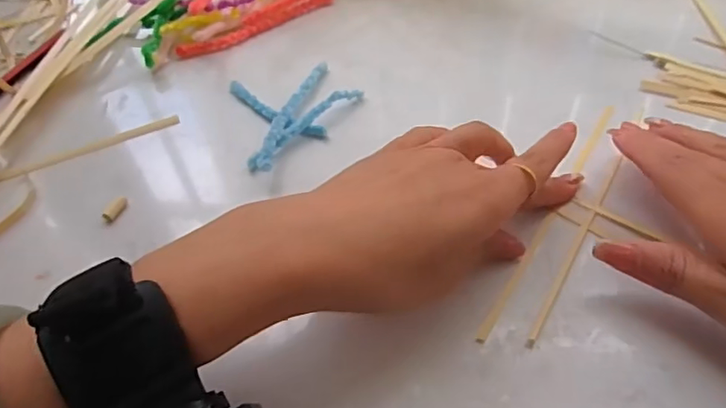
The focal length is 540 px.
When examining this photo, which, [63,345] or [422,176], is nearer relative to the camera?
[63,345]

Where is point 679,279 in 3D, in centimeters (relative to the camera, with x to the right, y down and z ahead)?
(12.3, 2.9, 21.0)

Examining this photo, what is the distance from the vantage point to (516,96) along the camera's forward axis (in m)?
0.330

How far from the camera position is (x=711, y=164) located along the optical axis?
8.92 inches

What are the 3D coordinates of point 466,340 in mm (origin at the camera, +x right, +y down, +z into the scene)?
(44, 58, 228)

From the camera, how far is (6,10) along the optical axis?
1.478 feet

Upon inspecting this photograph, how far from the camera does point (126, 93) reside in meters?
0.375

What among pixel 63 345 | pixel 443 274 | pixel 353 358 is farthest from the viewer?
pixel 353 358

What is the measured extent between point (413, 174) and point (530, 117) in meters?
0.136

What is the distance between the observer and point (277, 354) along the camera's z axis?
0.222 meters

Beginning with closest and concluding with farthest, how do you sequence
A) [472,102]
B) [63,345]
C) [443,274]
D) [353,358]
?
1. [63,345]
2. [443,274]
3. [353,358]
4. [472,102]

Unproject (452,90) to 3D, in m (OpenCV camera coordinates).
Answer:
(0.056, -0.071, 0.339)

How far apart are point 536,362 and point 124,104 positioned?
31.1 centimetres

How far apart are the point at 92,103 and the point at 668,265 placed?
346mm

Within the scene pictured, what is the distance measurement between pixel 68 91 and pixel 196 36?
91 mm

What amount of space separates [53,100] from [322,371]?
25.8 centimetres

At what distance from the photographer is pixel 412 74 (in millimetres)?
349

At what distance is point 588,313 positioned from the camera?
233 mm

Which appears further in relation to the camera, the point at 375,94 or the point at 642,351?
the point at 375,94

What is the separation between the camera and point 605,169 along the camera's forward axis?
28.3cm

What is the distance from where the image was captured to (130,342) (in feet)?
0.524

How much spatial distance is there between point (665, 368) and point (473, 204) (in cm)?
10.3

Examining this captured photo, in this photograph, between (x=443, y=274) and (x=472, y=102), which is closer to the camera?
(x=443, y=274)
